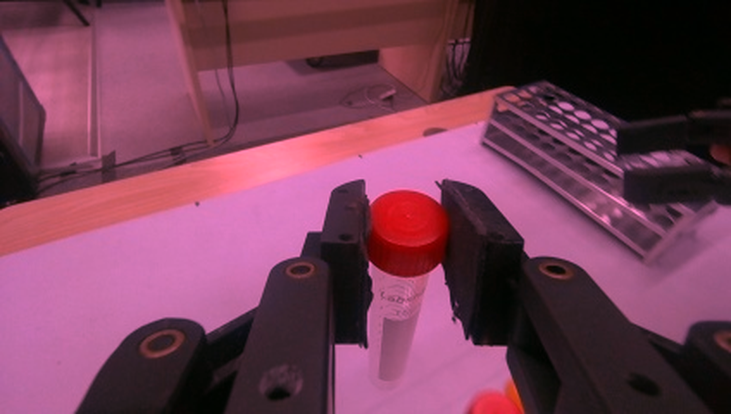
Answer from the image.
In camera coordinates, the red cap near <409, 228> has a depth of 101 mm.
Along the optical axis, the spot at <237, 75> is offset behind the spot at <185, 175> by 1730 mm.
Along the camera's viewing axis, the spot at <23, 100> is 1385 mm out.
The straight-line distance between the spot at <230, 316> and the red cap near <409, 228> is 249 mm.
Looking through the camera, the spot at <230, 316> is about 302 mm away.
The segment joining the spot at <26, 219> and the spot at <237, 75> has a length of 2006 mm.
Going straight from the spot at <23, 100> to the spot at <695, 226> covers 1946 mm.
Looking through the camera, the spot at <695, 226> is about 382 mm away.
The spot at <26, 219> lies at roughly 388 mm from the camera.
